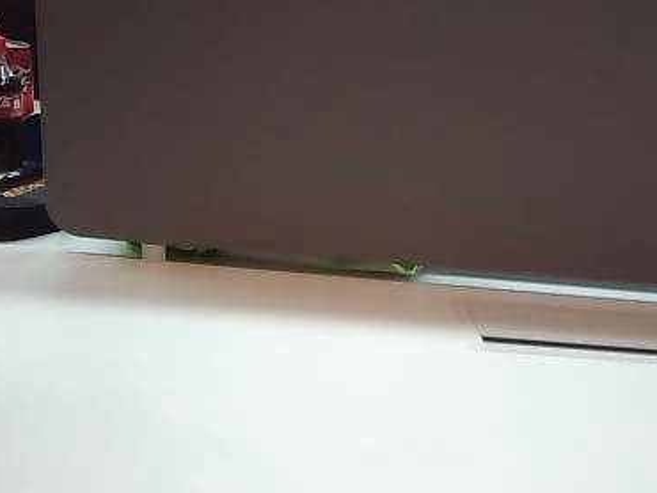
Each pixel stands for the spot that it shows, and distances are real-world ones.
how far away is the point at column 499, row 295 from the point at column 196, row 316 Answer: Best guess: 12.7 inches.
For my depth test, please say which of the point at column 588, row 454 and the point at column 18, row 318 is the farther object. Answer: My answer is the point at column 18, row 318.
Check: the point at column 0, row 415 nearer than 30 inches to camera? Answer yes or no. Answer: yes
